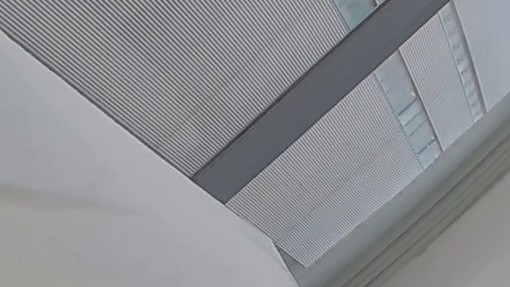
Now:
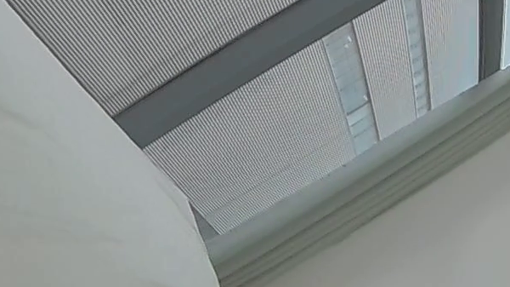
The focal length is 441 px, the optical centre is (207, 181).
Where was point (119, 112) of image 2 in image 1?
[196, 173]
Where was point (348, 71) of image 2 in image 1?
[400, 90]
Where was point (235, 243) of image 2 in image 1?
[322, 273]
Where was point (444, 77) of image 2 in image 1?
[492, 76]
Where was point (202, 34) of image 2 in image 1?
[262, 87]
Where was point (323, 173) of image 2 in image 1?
[394, 191]
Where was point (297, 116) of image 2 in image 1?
[362, 144]
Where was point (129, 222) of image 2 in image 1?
[236, 280]
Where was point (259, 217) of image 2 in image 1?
[341, 244]
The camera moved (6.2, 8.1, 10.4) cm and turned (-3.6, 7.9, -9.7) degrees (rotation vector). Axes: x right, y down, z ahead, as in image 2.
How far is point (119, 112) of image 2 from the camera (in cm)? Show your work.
Same point in image 1: (196, 173)
Lens distortion: small
Without the rotation = (196, 173) rotated by (3.6, -7.9, 9.7) degrees = (139, 138)
Disparity in y = 138 - 112 = 26 px
Pixels from centre = 138 - 181 = -43 px
Depth = (focal length × move down - pixels from centre × move ahead) / disparity = (441 × 8.1 - (-43) × 10.4) / 26 = (3572.1 - (-447.2)) / 26 = 4019.3 / 26 = 154.6 cm
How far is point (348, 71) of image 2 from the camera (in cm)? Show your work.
Same point in image 1: (400, 90)
Lens distortion: too large to triangulate
Estimated depth ≈ 165.1 cm
